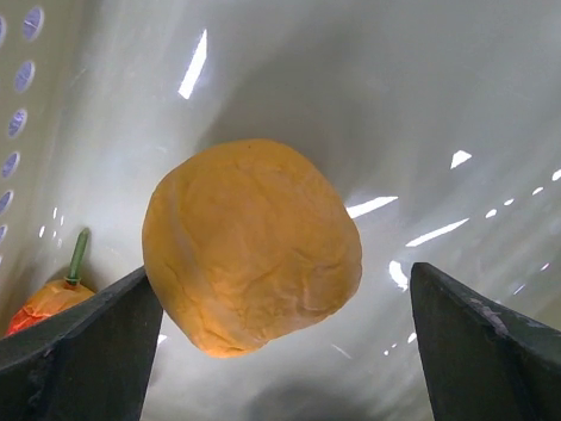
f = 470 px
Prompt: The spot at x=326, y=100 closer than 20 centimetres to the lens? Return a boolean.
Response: true

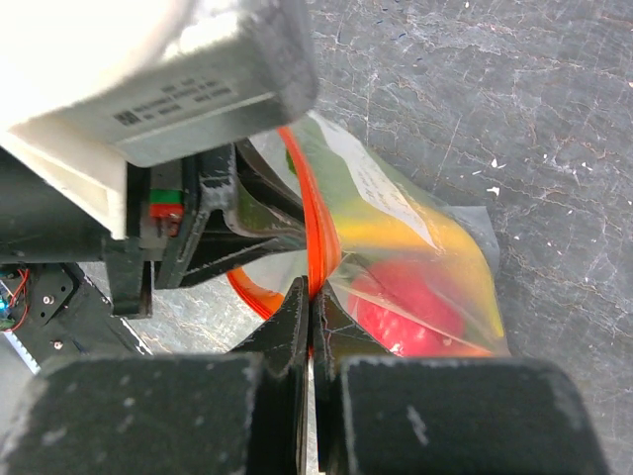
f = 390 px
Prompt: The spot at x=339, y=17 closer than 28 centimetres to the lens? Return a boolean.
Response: false

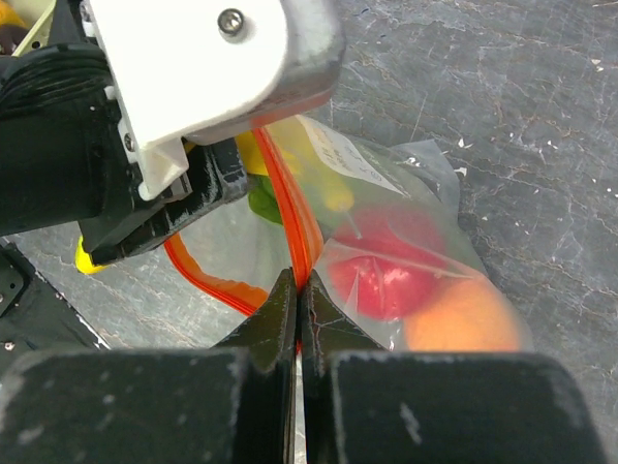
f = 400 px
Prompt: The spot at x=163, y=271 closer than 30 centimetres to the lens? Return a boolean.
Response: false

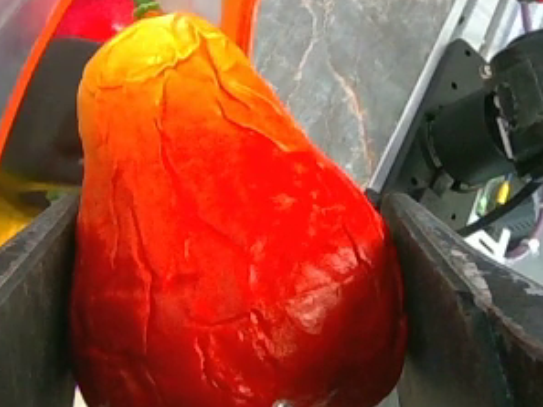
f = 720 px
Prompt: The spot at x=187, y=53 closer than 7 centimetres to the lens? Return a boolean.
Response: false

